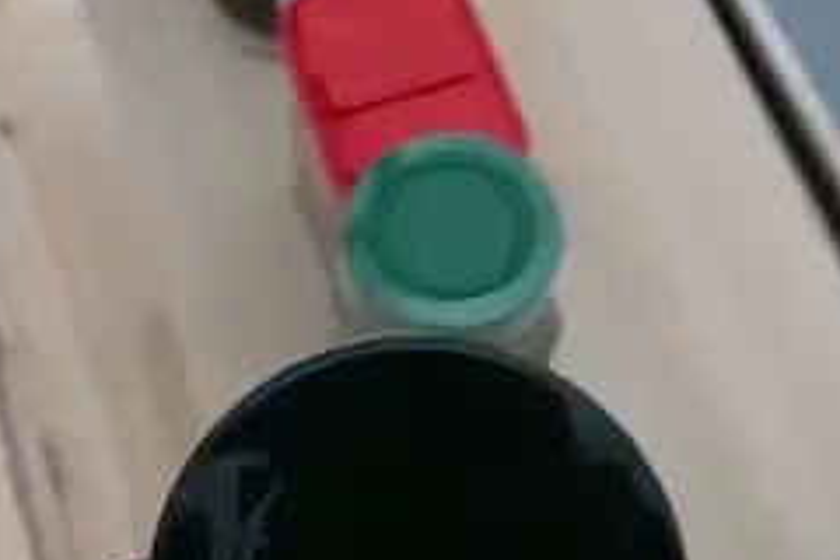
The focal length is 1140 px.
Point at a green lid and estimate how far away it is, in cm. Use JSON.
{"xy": [456, 218], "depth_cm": 22.9}
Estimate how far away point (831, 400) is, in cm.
32.2
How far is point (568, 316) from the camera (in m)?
0.336
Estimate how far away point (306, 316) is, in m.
0.340
